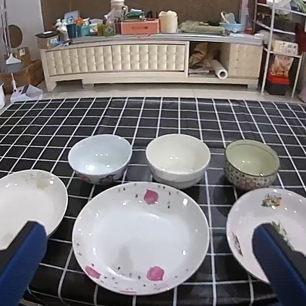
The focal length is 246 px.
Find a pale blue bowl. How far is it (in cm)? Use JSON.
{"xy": [99, 158], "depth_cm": 44.3}
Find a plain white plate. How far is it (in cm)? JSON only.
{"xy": [19, 206], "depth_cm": 37.0}
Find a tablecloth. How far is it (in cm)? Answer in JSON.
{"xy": [229, 120], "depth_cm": 58.9}
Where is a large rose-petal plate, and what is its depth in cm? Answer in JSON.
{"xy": [140, 237], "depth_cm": 33.2}
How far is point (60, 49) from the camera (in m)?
1.622
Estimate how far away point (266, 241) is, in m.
0.094
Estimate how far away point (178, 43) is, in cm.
160.1
